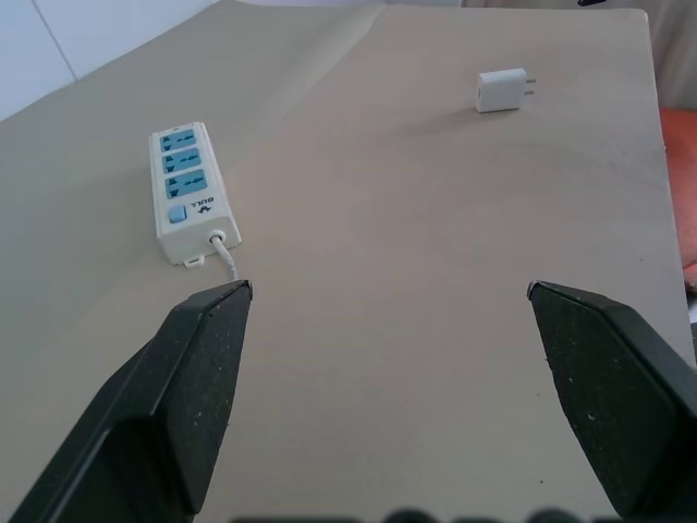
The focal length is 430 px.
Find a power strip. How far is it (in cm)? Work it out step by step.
Pixel: (187, 190)
Opposite edges: (154, 206), (223, 185)
Size in pixels = √((223 - 154)² + (206 - 185)²) = 72 px
Physical size ≈ 5.4 cm
Distance from the camera = focal length · physical size / size in pixels = 430 · 5.4 / 72 = 32.2 cm
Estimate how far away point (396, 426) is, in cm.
22.1
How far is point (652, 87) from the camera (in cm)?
44.5
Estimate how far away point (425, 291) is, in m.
0.284
